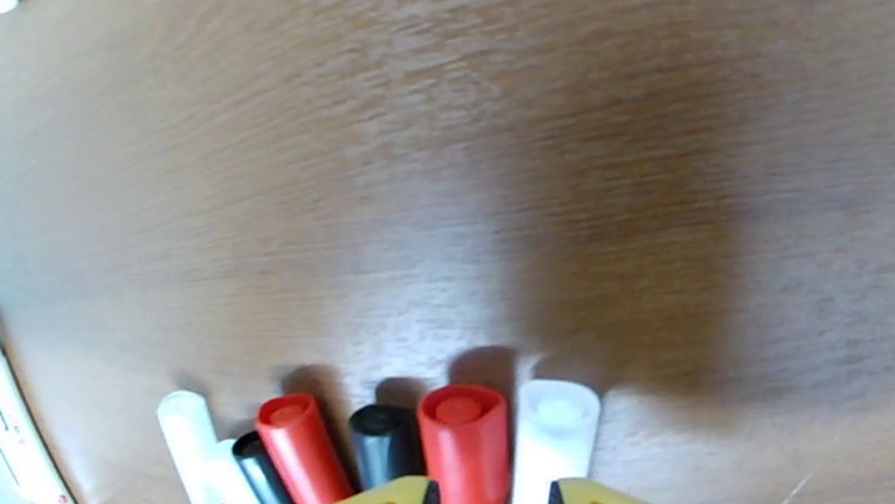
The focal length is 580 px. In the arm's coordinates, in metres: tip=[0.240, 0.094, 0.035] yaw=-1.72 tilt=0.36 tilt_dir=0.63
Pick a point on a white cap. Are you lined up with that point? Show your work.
White cap: at (556, 452)
Going straight down, the gripper lands at: (542, 434)
Offset right in the image ≈ 0.003 m
Offset up in the image ≈ -0.004 m
Image right, in the arm's axes = (cos(yaw), sin(yaw)) = (cos(-1.72), sin(-1.72)) = (-0.149, -0.989)
Image up, in the arm's axes = (-sin(yaw), cos(yaw)) = (0.989, -0.149)
Move = offset right × image right + offset up × image up = 0.003 × (-0.149, -0.989) + (-0.004) × (0.989, -0.149) = (-0.004, -0.002) m
Goal = tip + move = (0.240, 0.094) + (-0.004, -0.002) = (0.236, 0.092) m
Length of the move = √((-0.004)² + (-0.002)²) = 0.004 m
Lined up (within 0.02 m)? 0.004 < 0.02, so yes
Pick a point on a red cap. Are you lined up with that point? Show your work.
Red cap: at (463, 462)
Going straight down, the gripper lands at: (542, 434)
Offset right in the image ≈ -0.016 m
Offset up in the image ≈ -0.007 m
Image right, in the arm's axes = (cos(yaw), sin(yaw)) = (cos(-1.72), sin(-1.72)) = (-0.149, -0.989)
Image up, in the arm's axes = (-sin(yaw), cos(yaw)) = (0.989, -0.149)
Move = offset right × image right + offset up × image up = -0.016 × (-0.149, -0.989) + (-0.007) × (0.989, -0.149) = (-0.005, 0.017) m
Goal = tip + move = (0.240, 0.094) + (-0.005, 0.017) = (0.235, 0.111) m
Length of the move = √((-0.005)² + 0.017²) = 0.018 m
Lined up (within 0.02 m)? 0.018 < 0.02, so yes
